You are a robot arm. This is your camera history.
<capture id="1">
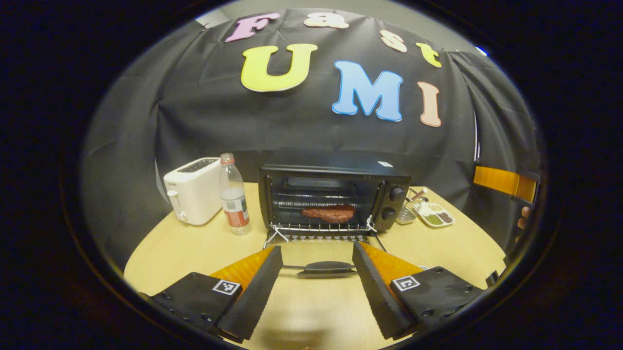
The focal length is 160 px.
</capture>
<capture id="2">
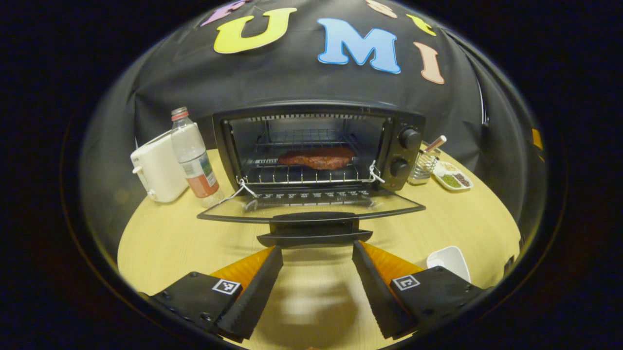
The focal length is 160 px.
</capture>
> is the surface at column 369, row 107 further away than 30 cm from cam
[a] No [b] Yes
[a] No
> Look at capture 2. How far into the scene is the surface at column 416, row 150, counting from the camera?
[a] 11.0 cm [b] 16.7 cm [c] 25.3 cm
[c] 25.3 cm
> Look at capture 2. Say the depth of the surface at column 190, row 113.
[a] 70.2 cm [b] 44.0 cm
[b] 44.0 cm
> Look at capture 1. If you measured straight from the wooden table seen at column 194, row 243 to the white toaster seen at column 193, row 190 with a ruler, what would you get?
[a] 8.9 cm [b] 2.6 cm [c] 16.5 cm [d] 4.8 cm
[c] 16.5 cm
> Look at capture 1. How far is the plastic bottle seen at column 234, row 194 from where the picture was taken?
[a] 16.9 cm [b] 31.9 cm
[b] 31.9 cm
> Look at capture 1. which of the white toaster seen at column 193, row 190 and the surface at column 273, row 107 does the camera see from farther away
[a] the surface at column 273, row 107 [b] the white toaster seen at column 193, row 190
[a] the surface at column 273, row 107
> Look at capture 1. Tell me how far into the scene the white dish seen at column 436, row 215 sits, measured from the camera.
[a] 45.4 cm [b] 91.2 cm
[a] 45.4 cm
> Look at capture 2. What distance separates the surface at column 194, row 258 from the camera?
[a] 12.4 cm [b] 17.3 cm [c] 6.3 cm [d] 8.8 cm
[b] 17.3 cm
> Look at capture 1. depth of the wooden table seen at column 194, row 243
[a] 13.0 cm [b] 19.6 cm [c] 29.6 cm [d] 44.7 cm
[c] 29.6 cm
